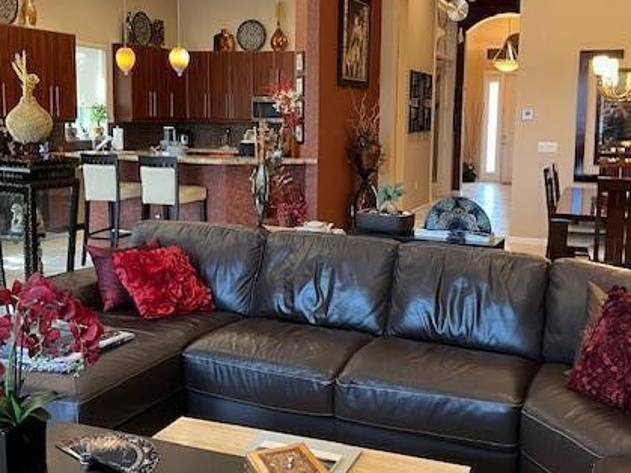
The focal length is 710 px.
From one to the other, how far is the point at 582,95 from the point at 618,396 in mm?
5801

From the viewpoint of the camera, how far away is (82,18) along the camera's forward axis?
29.7 ft

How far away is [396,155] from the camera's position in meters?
8.58

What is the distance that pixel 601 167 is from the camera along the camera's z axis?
7.10 m

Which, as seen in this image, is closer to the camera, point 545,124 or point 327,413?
point 327,413

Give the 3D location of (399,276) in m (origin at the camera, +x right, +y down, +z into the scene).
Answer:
(0.40, 0.19, 3.36)

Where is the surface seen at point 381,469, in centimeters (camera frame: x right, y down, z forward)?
(20, 70, 218)

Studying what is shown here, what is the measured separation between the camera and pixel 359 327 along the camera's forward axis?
3350 millimetres

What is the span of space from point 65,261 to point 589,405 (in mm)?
5507

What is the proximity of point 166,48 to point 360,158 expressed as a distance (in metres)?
4.60

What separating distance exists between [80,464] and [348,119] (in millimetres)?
5681

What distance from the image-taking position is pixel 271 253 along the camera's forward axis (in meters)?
3.66

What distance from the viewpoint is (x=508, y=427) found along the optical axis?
258 centimetres

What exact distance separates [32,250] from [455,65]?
29.6 feet

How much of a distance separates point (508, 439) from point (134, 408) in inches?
56.4

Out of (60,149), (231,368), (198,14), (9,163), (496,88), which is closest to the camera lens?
(231,368)

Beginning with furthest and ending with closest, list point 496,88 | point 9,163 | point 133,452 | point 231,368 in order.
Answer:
point 496,88 > point 9,163 > point 231,368 > point 133,452

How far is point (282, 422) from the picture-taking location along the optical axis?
2.96m

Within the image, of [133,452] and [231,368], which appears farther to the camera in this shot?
[231,368]

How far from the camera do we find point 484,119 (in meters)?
15.7

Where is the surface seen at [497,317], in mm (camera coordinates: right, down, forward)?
(798, 351, 3096)

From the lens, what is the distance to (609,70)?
618cm

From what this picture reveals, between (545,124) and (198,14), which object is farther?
(198,14)
